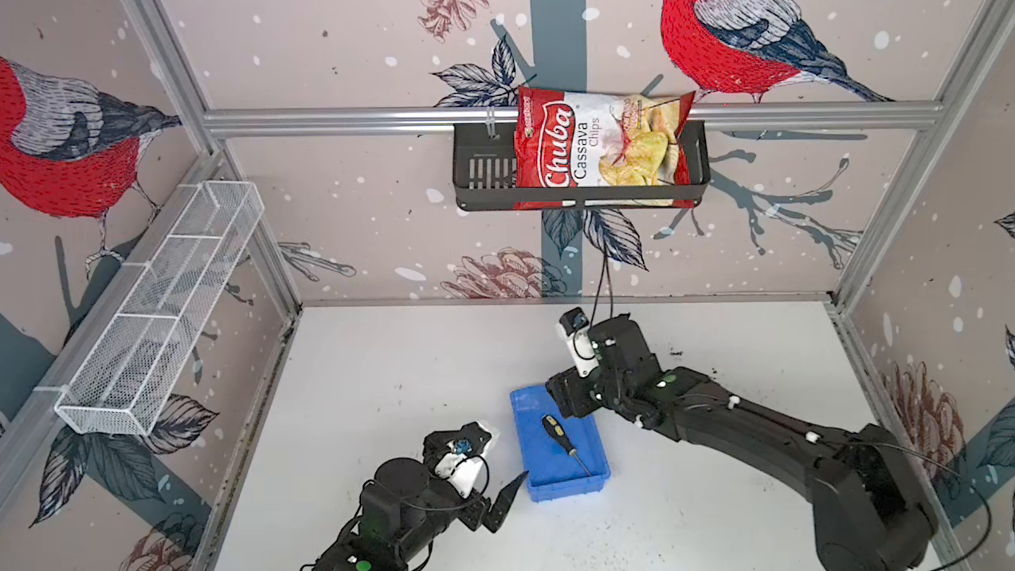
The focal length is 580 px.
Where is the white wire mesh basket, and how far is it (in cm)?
(128, 376), 71.7 cm
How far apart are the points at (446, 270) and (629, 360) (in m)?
0.63
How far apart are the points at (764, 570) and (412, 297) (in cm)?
85.9
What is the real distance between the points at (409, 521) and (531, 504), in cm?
35.4
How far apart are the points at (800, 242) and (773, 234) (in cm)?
6.1
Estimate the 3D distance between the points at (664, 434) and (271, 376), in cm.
85.9
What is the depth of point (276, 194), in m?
1.08
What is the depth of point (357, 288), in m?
1.25
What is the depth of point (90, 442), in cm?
73.5
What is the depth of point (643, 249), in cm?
120.2
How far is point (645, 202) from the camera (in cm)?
92.3
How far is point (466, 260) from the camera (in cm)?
120.5
